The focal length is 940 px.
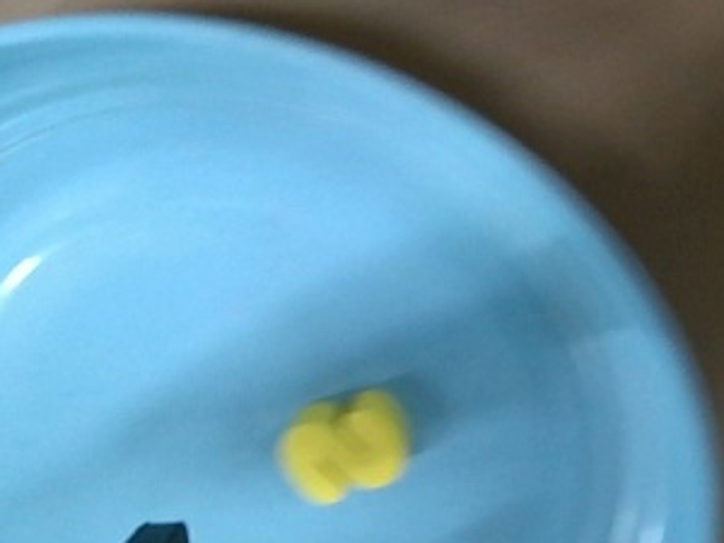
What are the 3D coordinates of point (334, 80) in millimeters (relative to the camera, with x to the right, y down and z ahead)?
(-4, -31, 153)

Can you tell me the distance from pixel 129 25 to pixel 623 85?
0.275ft

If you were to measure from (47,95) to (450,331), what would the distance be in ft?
0.28

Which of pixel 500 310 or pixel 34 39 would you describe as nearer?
pixel 34 39

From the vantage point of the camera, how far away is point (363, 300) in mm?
186

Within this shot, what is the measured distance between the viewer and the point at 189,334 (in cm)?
19.8

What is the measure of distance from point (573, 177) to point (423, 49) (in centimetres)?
3.7

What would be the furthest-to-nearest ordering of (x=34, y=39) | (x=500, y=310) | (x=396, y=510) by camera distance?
1. (x=396, y=510)
2. (x=500, y=310)
3. (x=34, y=39)

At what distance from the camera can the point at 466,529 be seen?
20.5cm

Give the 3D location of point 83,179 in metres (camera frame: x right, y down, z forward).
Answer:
(-0.052, -0.018, 0.187)

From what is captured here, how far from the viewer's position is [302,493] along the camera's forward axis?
209 millimetres

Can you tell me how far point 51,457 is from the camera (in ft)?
0.72

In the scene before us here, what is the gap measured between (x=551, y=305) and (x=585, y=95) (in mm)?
40

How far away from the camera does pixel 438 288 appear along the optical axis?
0.18 m

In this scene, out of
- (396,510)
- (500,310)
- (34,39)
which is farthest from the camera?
(396,510)

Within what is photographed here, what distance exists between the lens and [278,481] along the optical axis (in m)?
0.21

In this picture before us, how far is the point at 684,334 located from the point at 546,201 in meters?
0.05

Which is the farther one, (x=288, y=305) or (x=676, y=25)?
(x=288, y=305)

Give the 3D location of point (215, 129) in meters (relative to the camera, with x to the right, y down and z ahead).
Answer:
(-0.026, -0.026, 0.175)

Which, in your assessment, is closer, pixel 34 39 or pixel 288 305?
pixel 34 39

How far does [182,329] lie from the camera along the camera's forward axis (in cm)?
19.8

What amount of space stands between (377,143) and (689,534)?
9.3cm

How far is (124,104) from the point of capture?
17.5 centimetres
